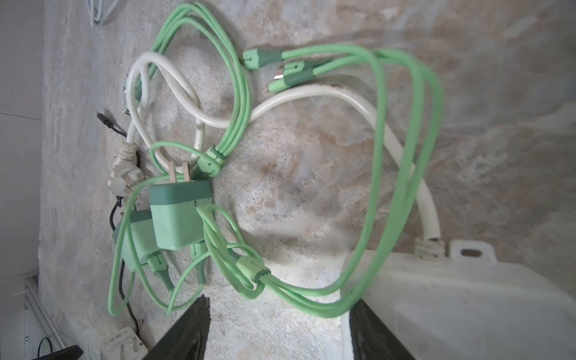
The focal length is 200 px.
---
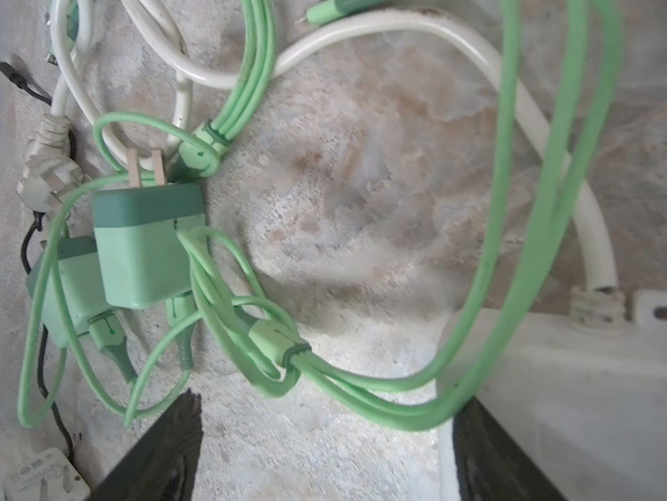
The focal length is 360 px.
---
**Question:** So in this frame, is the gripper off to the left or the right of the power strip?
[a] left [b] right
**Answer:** b

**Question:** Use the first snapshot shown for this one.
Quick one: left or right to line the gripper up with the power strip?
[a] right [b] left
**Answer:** b

